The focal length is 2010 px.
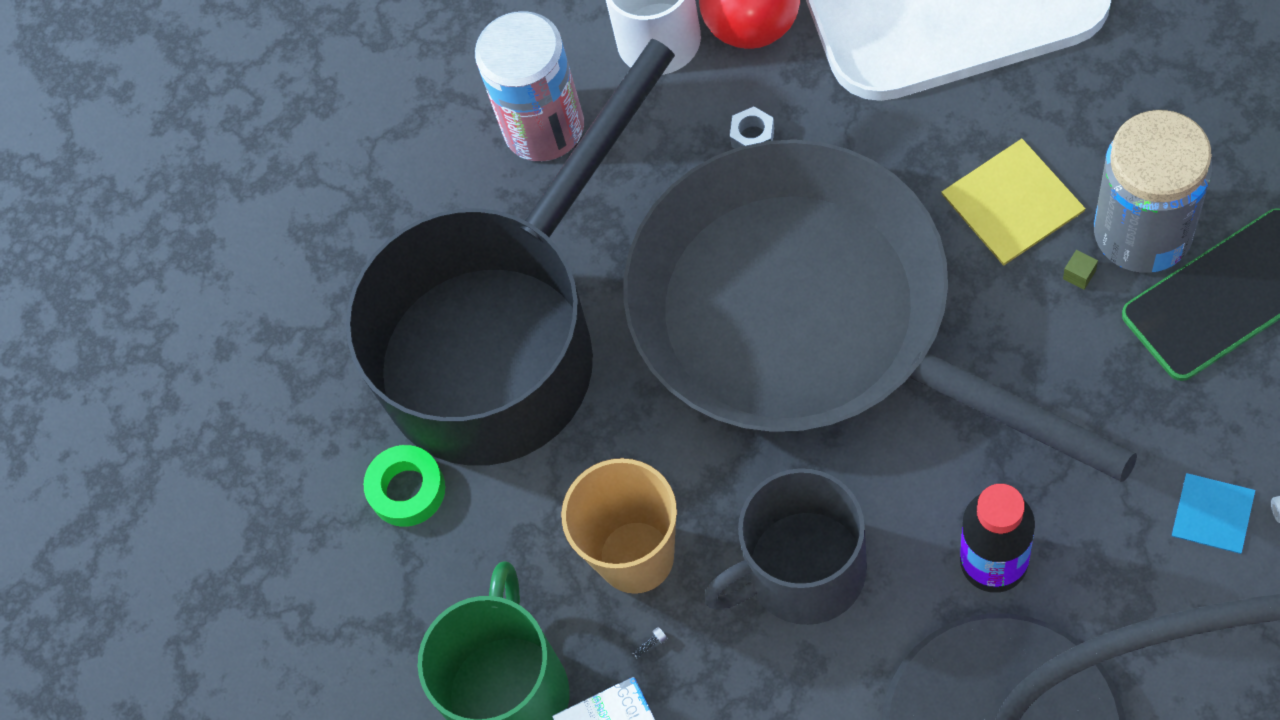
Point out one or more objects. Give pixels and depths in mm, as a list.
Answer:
- cup (622, 523): 1461 mm
- tile (1213, 513): 1415 mm

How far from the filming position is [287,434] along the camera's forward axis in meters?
1.53

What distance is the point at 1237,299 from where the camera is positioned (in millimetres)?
1472

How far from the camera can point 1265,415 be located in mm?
1442

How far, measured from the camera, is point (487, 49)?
1505mm

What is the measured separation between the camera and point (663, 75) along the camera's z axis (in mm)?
1620

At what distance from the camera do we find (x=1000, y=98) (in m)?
1.57

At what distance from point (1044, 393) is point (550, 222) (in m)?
0.38

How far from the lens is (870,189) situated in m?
1.52

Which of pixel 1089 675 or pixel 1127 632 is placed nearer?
pixel 1127 632

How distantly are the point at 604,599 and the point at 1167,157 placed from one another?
505 millimetres

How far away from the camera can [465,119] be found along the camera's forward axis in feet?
5.33

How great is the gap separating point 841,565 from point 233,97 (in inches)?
25.42

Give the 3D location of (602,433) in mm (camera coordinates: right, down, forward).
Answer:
(-28, 55, 1500)

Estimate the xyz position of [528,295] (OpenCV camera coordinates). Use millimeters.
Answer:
(-86, -50, 1550)

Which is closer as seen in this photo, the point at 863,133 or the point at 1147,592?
the point at 1147,592

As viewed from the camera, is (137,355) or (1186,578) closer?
(1186,578)

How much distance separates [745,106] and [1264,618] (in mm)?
643
